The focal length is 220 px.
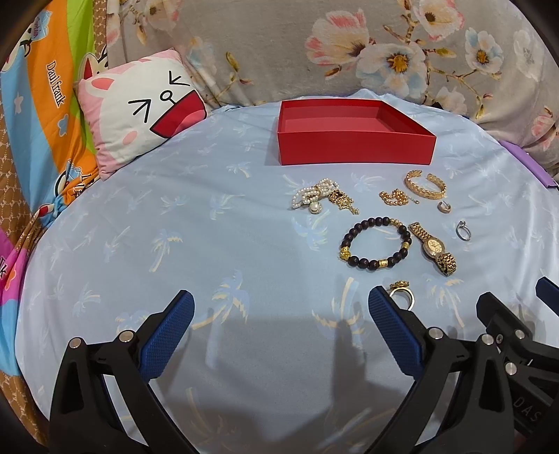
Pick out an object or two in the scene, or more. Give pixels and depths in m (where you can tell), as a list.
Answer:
- pearls [310, 196]: 0.220 m
- matt red cardboard box [356, 148]: 0.267 m
- dark bead bracelet [376, 244]

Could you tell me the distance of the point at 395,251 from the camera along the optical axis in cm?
16.5

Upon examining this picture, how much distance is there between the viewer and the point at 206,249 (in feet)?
0.621

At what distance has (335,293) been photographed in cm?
14.6

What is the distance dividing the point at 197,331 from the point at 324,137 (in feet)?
0.846

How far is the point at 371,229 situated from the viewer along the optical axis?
18.7 cm

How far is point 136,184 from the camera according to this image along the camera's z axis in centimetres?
31.9

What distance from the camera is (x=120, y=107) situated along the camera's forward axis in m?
0.354

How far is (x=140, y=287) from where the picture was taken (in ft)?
0.529

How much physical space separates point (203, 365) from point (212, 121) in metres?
0.535

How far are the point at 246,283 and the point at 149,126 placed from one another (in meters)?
0.485

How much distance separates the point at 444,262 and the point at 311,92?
593 millimetres

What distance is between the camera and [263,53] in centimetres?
45.5

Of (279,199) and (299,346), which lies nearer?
(299,346)

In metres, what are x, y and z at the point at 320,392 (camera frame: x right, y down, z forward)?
(0.024, 0.097, 0.097)

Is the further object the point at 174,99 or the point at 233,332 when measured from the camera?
the point at 174,99

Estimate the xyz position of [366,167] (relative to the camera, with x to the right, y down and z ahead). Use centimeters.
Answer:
(12.0, -8.3, 27.3)
